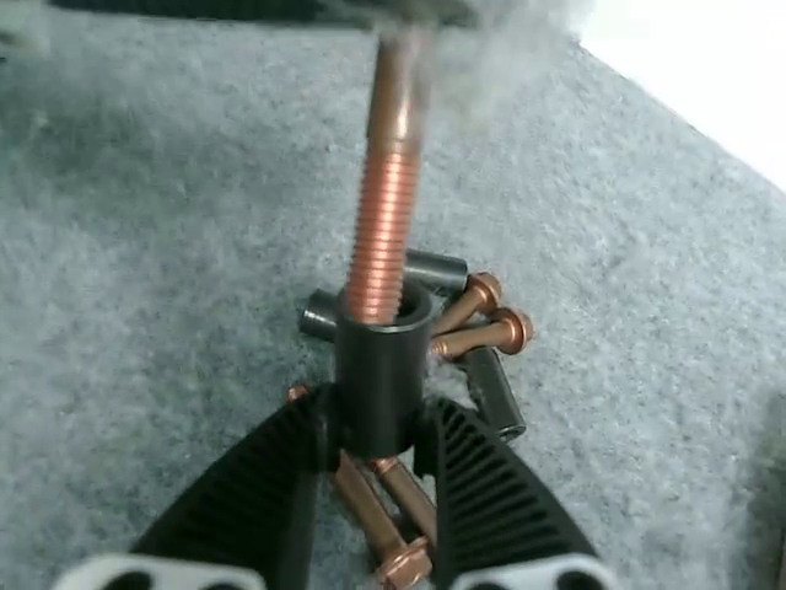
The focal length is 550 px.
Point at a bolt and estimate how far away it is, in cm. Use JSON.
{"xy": [387, 184], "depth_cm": 10.3}
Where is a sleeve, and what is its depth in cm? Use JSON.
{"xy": [375, 370], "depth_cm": 10.9}
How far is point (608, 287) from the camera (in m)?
0.27
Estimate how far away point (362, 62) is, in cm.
32.1
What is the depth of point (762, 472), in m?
0.23
